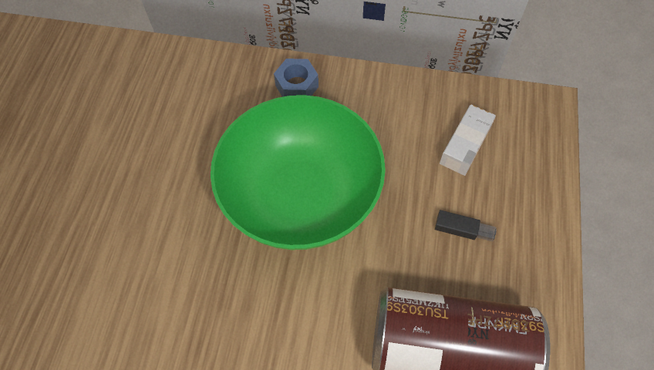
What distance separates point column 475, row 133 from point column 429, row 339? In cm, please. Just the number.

21.3

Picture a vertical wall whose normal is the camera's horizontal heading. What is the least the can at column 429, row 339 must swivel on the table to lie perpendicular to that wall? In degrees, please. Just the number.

80

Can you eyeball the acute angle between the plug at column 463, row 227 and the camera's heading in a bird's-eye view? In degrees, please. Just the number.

72

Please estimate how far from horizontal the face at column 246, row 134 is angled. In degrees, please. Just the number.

63

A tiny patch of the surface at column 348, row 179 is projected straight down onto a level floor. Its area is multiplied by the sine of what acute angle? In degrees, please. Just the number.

56

